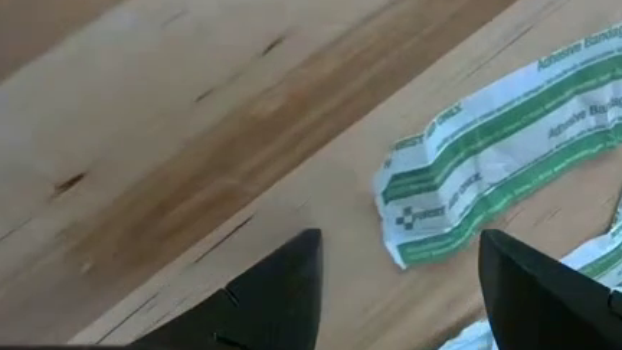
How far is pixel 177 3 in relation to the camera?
0.077 m

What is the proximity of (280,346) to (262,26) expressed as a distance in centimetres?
5.3

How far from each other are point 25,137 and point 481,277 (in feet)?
0.284

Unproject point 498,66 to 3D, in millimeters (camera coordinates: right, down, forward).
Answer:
(43, -25, 102)

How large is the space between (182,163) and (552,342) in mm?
69

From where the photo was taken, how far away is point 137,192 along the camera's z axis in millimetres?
87

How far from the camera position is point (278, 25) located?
3.29 inches

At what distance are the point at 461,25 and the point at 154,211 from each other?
0.072 meters

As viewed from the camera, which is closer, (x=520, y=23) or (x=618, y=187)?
(x=520, y=23)

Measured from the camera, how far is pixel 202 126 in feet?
0.284

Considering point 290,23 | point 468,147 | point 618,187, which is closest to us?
point 290,23

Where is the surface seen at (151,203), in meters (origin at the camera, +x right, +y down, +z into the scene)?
(-0.029, 0.005, 0.089)

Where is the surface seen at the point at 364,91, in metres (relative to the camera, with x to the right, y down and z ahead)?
(0.011, -0.017, 0.094)

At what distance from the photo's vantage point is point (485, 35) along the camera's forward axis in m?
0.098

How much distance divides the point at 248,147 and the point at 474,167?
0.056 metres

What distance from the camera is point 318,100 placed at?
0.092 m

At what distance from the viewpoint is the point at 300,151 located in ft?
0.310

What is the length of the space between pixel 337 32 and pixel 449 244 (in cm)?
6.2

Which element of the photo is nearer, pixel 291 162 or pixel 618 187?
pixel 291 162

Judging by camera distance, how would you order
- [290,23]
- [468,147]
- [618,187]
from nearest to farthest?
[290,23], [468,147], [618,187]

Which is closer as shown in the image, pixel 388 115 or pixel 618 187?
pixel 388 115

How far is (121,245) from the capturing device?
90 mm

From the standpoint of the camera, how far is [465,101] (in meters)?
0.103
